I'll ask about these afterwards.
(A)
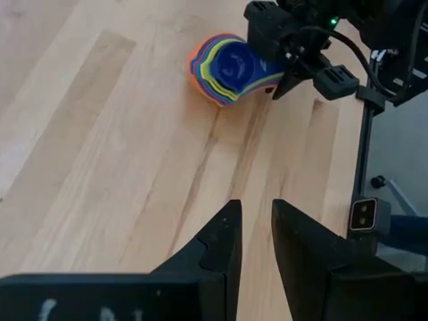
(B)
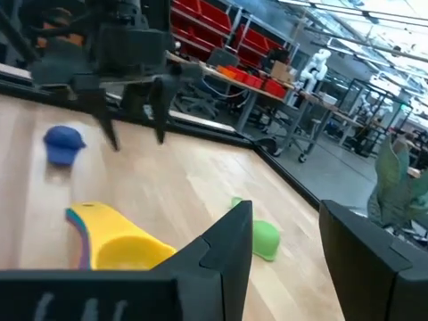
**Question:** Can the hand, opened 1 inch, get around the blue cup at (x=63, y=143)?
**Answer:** No

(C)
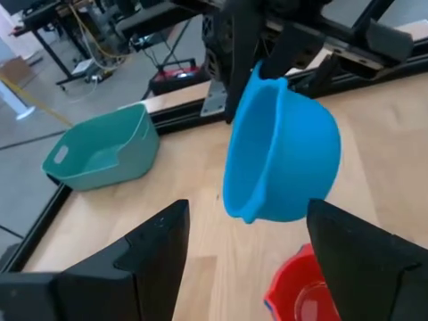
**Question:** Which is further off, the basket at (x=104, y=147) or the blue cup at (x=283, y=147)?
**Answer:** The basket

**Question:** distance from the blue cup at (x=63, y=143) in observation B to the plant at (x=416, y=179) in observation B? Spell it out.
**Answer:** Twenty-two inches

